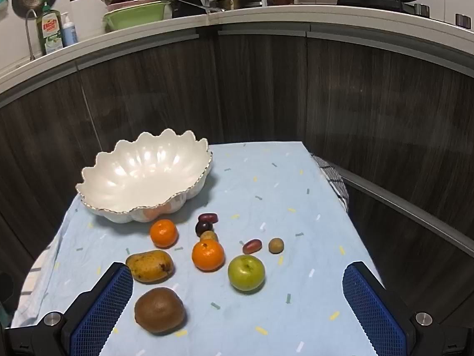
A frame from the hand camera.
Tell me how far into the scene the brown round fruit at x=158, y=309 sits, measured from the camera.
10.3 in
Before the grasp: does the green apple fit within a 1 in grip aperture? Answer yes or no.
No
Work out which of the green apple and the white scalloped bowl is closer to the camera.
The green apple
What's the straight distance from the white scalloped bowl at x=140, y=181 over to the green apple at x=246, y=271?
13.8 in
